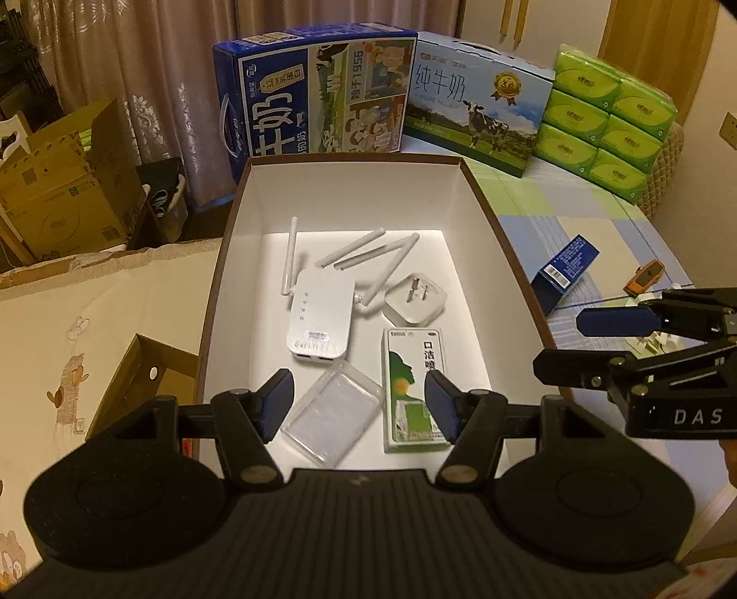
Which of these two is further from the camera: the orange toy car @ (645, 276), the small blue carton @ (566, 272)?
A) the small blue carton
B) the orange toy car
Answer: B)
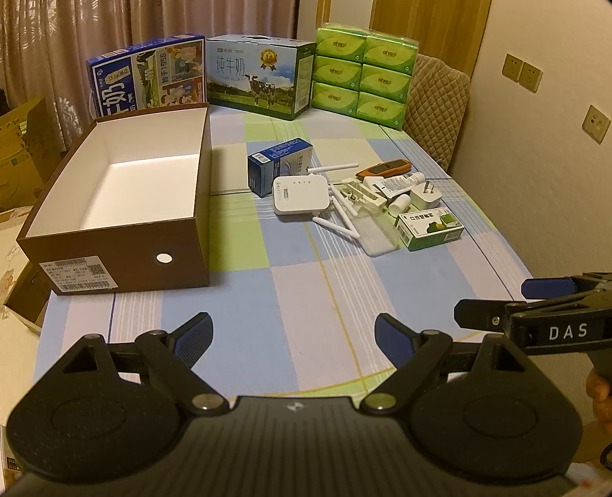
Which of these two is further from the camera: the white plug adapter @ (425, 196), the quilted chair @ (437, 109)?
A) the quilted chair
B) the white plug adapter
Answer: A)
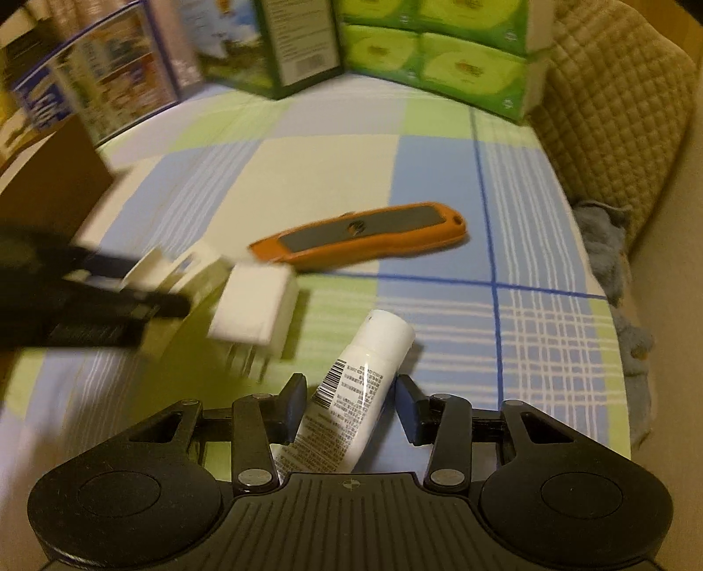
Which of these two is further from the camera: the white tube @ (351, 408), the grey cloth @ (615, 263)?
A) the grey cloth
B) the white tube
Answer: A)
